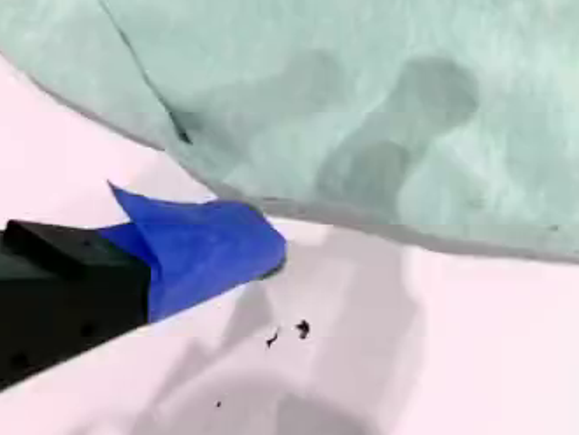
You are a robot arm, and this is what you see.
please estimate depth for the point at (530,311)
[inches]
It's 5.2in away.

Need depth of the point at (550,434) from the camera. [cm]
I'd estimate 12.6cm.

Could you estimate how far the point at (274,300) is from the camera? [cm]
The point at (274,300) sits about 15.9cm away.

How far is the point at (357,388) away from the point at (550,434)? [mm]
Roughly 37mm in a straight line.

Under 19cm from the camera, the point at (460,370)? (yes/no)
yes

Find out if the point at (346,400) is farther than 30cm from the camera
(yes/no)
no

